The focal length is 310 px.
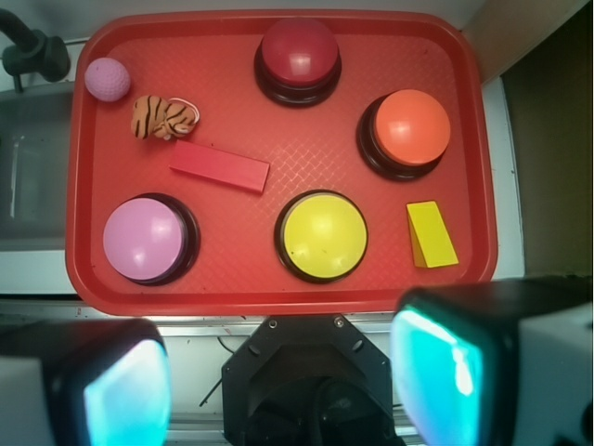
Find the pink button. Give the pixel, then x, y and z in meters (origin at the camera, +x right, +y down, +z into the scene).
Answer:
(146, 239), at (-0.115, 0.010, 0.257)

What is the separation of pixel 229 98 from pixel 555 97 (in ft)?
1.010

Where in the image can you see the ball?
[108,79]

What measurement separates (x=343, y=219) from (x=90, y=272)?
24.1 cm

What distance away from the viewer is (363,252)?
0.266 meters

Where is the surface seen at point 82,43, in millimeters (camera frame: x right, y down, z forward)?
(-217, -200, 308)

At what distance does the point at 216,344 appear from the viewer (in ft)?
0.936

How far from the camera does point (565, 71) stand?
0.237m

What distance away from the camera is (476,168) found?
29.4 centimetres

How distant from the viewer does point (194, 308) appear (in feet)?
0.899

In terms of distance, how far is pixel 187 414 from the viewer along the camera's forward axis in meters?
0.282

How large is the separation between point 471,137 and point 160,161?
0.310 metres

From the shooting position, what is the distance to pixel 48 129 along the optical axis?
1.057 ft

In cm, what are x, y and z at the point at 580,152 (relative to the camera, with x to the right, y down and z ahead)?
(25.7, -6.4, 23.5)

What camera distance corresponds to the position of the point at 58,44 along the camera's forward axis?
0.282 meters

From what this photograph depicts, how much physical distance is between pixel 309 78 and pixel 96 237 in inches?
9.90
